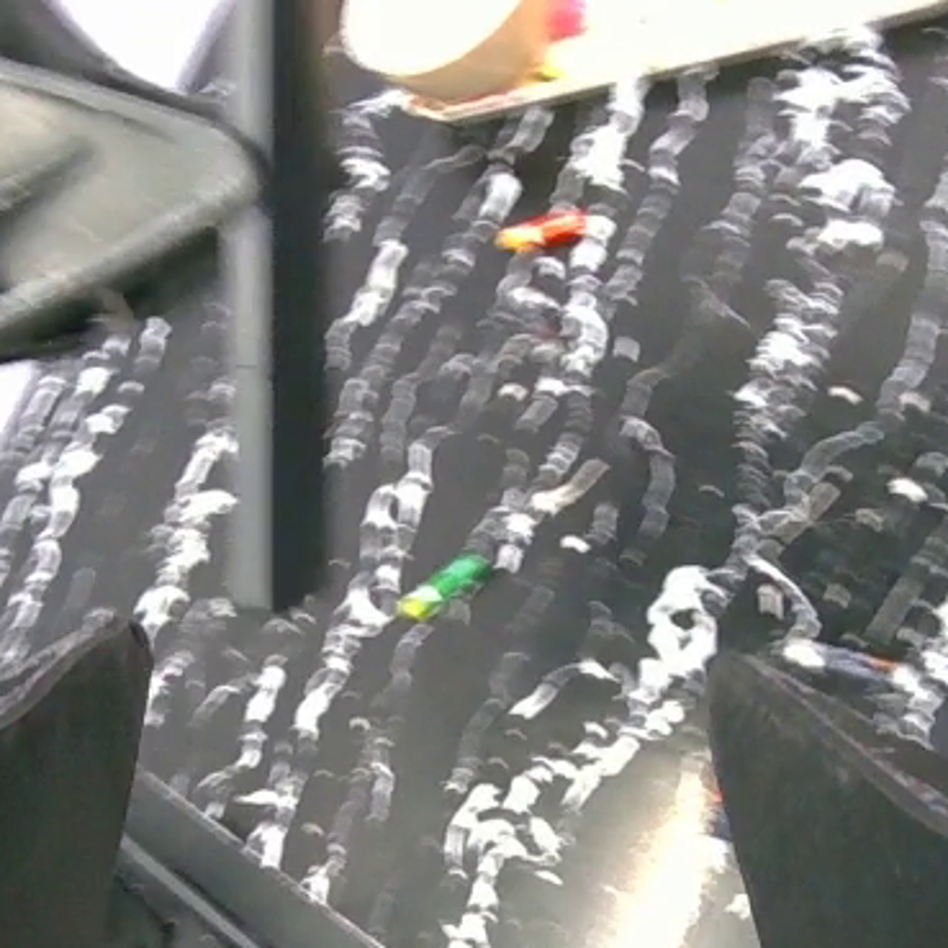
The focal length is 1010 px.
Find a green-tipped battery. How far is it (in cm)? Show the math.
Pixel: (468, 569)
Edges: (402, 615), (485, 560)
Span in pixels = sqrt((485 - 402)^2 + (615 - 560)^2) = 100 px
True span ≈ 4.7 cm
Distance = focal length * true span / span in pixels = 1010 * 4.7 / 100 = 47.5 cm
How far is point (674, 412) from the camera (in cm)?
44.1
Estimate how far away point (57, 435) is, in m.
0.696
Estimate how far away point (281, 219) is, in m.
0.208
